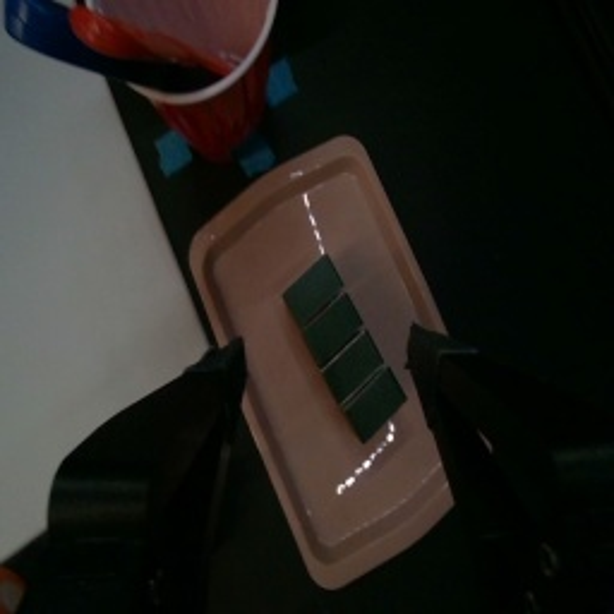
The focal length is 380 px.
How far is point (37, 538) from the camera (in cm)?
26.2
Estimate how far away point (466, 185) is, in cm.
30.4
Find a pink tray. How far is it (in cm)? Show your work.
Location: (351, 507)
Edge pixels: (248, 399), (439, 321)
Span in pixels = sqrt((439 - 248)^2 + (399 - 321)^2) = 206 px
True span ≈ 14.9 cm
Depth = focal length * true span / span in pixels = 380 * 14.9 / 206 = 27.5 cm
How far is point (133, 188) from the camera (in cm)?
29.6
